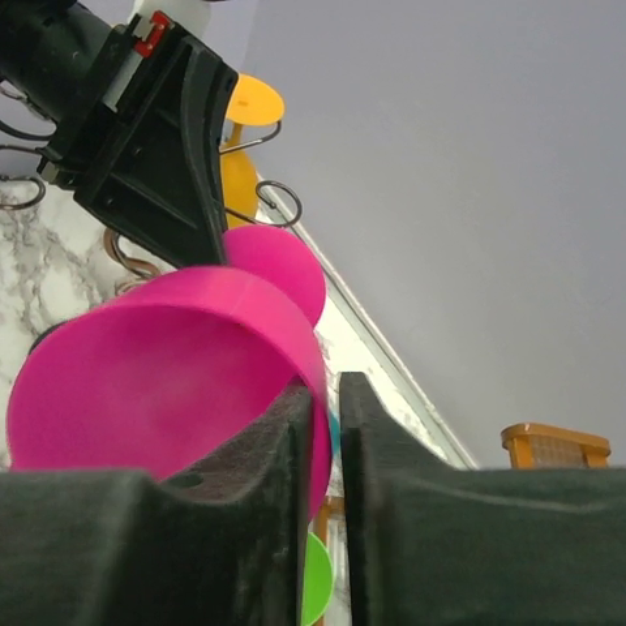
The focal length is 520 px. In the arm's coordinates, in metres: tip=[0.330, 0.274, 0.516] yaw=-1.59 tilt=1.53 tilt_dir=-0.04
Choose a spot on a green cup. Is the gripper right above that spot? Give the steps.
Green cup: pixel (318, 583)
Going straight down, the gripper lands at: (146, 607)
Error right in the image: about 0.130 m
Error up in the image: about 0.007 m
Image right, in the arm's axes = (cos(yaw), sin(yaw)) = (cos(-1.59), sin(-1.59)) = (-0.019, -1.000)
Image up, in the arm's axes = (-sin(yaw), cos(yaw)) = (1.000, -0.019)
Move = error right * image right + error up * image up = 0.130 * (-0.019, -1.000) + 0.007 * (1.000, -0.019) = (0.005, -0.130) m
New position = tip + move = (0.330, 0.274) + (0.005, -0.130) = (0.335, 0.144) m
Distance to move = sqrt(0.005^2 + (-0.130)^2) = 0.130 m
Lined up (within 0.02 m)? 0.130 >= 0.02, so no
